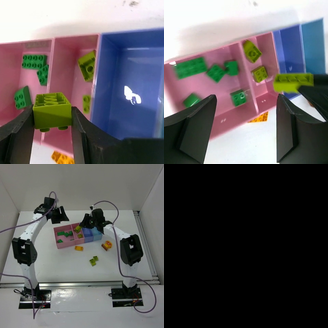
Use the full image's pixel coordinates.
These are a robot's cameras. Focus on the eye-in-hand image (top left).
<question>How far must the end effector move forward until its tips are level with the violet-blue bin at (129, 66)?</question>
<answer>Approx. 10.3 cm.</answer>
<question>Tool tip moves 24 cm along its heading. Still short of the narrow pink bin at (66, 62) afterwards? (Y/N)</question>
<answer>N.</answer>
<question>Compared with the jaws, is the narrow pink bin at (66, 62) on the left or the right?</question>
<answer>Right.</answer>
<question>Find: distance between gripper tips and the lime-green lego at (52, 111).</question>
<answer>Approx. 1.9 cm.</answer>
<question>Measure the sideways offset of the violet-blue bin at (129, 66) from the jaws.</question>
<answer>Right 11.2 cm.</answer>
